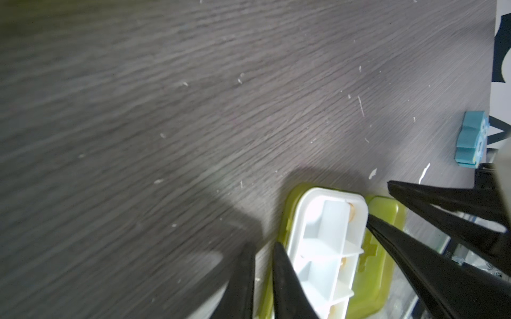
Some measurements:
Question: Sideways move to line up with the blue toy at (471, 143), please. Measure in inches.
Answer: The side offset from the fingertips to the blue toy at (471, 143) works out to 11.6 in right.

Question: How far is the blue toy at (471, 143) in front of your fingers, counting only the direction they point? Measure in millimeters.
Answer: The approach depth from the fingertips to the blue toy at (471, 143) is about 164 mm.

